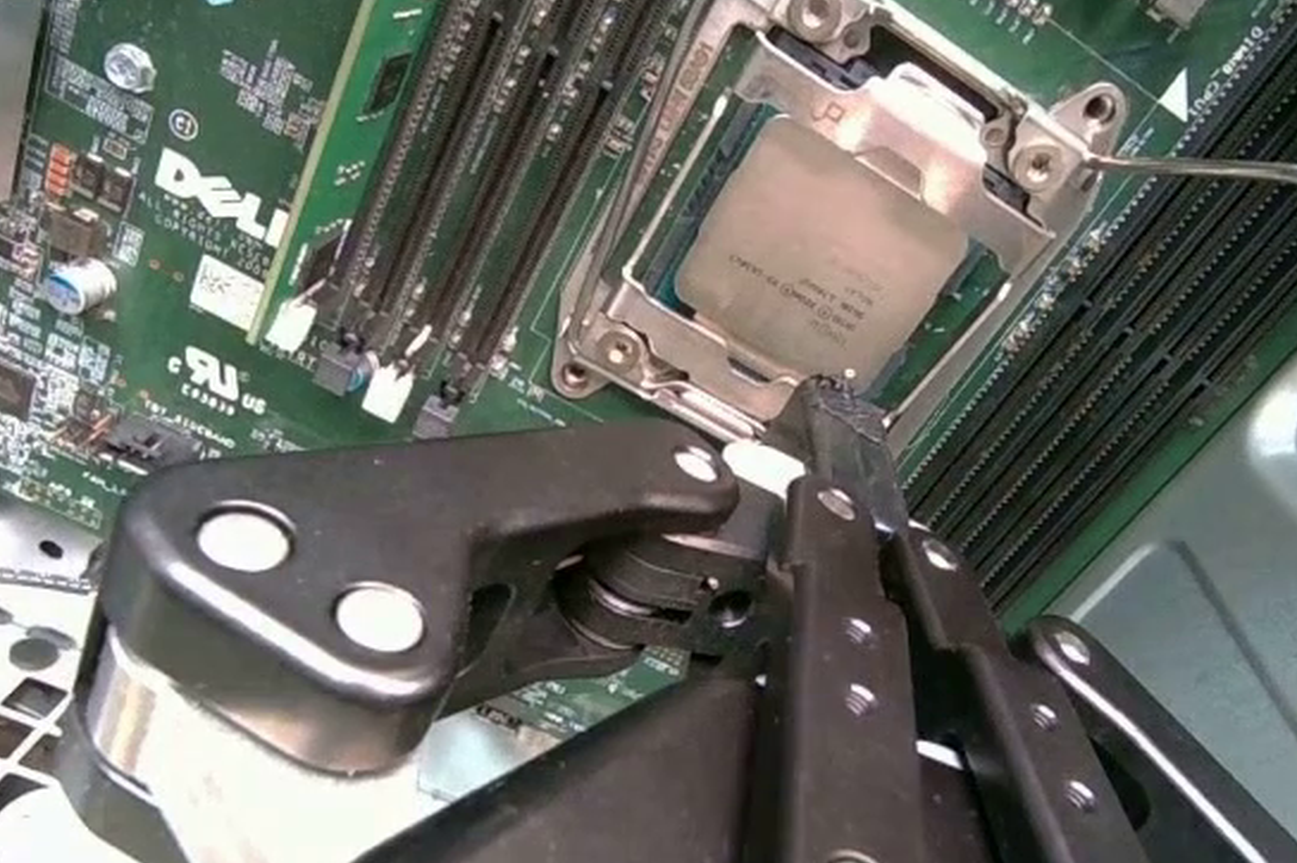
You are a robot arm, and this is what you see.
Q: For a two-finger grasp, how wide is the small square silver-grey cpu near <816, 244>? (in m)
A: around 0.044 m
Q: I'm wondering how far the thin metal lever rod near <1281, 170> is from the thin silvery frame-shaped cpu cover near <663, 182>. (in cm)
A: around 10.0 cm
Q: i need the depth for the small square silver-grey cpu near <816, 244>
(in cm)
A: around 16.8 cm
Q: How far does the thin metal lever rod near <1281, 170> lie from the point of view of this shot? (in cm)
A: around 12.1 cm
